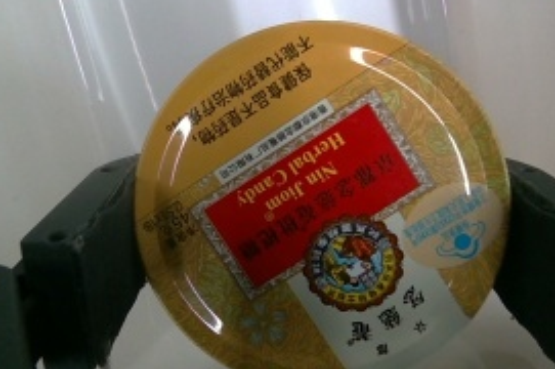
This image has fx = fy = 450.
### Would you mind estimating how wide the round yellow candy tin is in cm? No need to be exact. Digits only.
7

